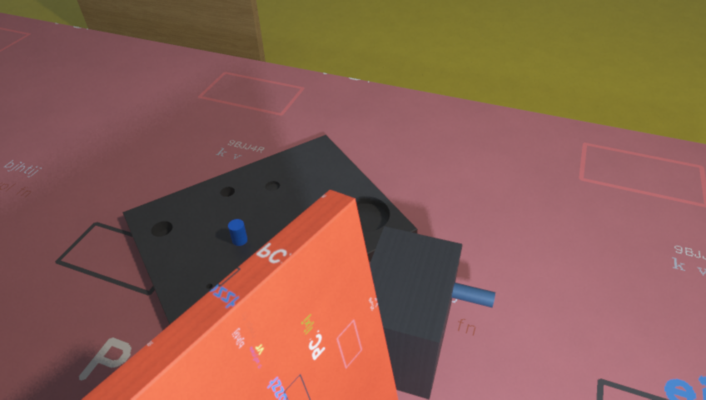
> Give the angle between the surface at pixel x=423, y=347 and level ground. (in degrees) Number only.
90
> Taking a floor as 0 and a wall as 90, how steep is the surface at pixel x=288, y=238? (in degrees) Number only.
11
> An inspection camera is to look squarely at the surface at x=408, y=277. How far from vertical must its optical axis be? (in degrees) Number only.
0
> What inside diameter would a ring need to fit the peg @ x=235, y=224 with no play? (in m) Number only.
0.01
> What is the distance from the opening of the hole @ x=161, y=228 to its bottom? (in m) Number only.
0.01
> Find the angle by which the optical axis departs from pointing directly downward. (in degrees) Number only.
46
